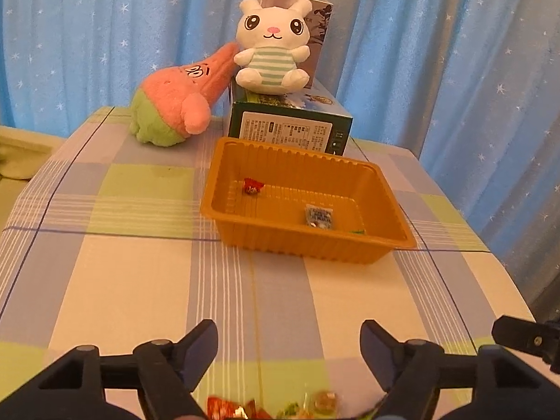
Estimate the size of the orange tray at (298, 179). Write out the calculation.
Actual size ≈ 26.9 cm
Edge pixels: (205, 188), (406, 220)
Size in pixels = √((406 − 205)² + (220 − 188)²) = 204 px
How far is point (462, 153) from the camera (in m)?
0.881
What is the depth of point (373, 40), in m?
0.745
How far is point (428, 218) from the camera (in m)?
0.603
